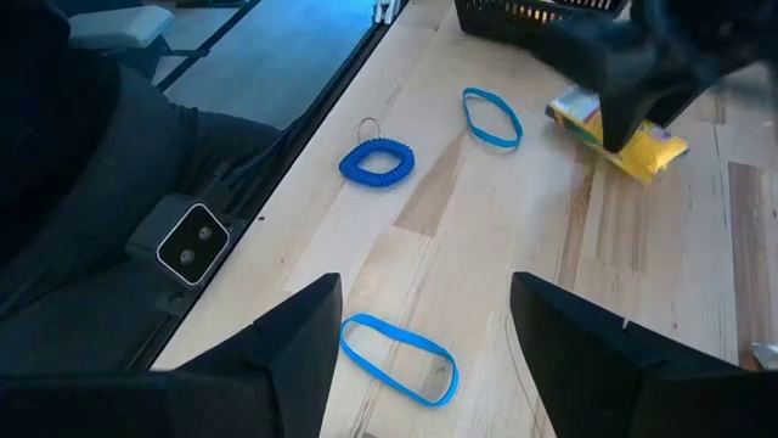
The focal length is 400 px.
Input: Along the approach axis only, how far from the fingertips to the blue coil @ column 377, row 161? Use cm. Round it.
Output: 22 centimetres
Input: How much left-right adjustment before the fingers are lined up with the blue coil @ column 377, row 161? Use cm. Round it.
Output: 3 centimetres to the left
